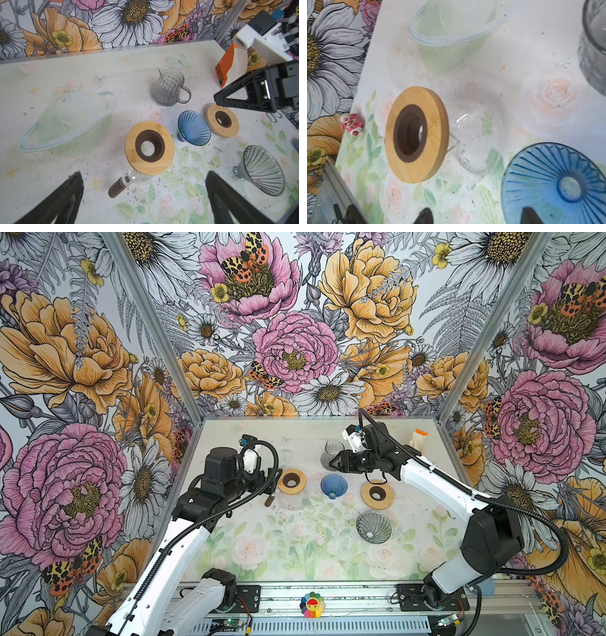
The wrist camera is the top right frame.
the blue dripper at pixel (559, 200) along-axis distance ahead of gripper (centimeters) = 10.4
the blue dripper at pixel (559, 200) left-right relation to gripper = right
